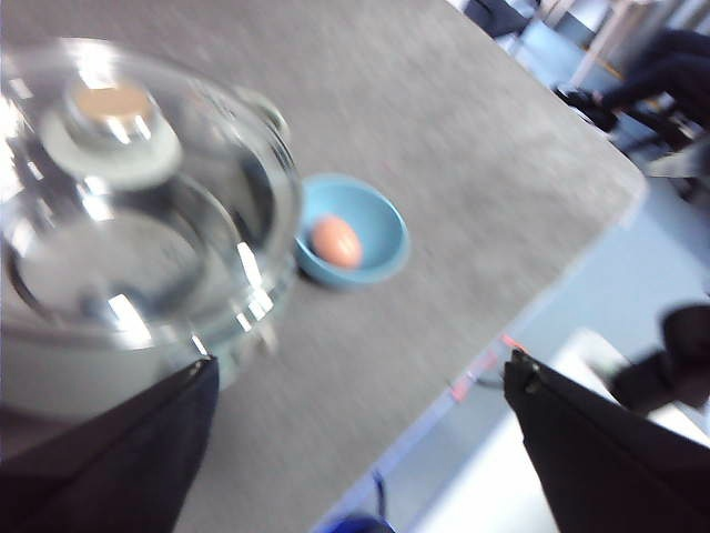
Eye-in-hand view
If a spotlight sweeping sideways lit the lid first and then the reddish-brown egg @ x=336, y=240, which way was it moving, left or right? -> right
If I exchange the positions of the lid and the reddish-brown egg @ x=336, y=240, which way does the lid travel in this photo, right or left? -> right
